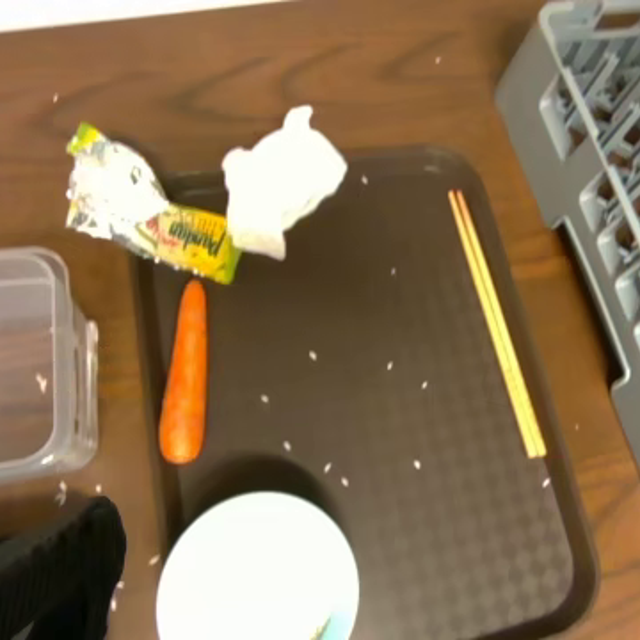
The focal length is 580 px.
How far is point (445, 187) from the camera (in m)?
0.521
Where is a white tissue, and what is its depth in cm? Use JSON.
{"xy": [281, 176], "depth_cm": 47.2}
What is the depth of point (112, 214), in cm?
42.5
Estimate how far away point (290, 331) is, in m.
0.453
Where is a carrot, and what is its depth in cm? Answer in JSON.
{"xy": [184, 402], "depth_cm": 39.7}
